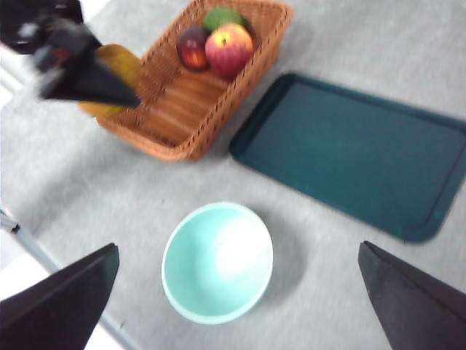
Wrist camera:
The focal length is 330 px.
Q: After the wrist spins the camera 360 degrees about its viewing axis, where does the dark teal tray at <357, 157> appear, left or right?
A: right
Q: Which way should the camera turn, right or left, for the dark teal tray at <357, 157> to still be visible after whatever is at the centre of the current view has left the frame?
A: right
